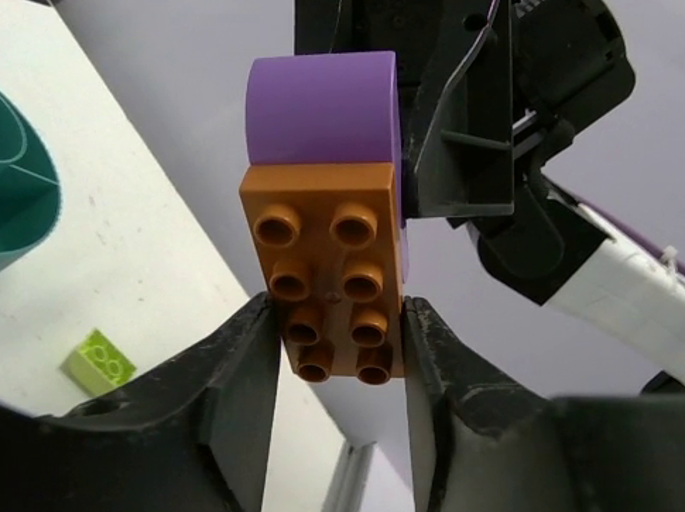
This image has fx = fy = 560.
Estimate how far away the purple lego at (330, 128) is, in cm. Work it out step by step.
Real span ≈ 3.2 cm
Opposite edges: (246, 128), (398, 128)
Span in the image = 398 - 246 = 152 px
Depth = focal length * real span / span in the image = 560 * 3.2 / 152 = 11.8 cm
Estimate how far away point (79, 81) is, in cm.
63.7
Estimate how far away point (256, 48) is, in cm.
71.3
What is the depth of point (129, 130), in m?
0.68
